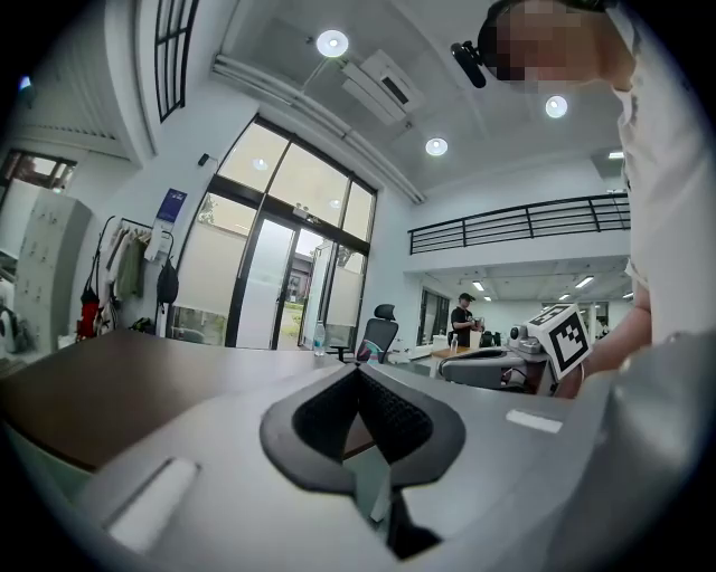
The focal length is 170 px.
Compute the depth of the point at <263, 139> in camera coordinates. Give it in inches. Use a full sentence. The z-distance from the camera to the point at <263, 139> is 94.4 inches.
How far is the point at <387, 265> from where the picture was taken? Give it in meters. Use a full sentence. The camera sees the point at <387, 265> at a depth of 4.161 meters.
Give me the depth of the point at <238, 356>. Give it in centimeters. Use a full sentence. The distance between the lens and the point at <238, 356> is 64.8 centimeters.
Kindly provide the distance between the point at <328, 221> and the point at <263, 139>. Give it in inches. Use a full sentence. The 3D distance between the point at <328, 221> and the point at <263, 139> comes to 84.1 inches.
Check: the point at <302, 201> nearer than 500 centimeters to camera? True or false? True.
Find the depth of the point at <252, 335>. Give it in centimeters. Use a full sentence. The depth of the point at <252, 335> is 239.6 centimeters.
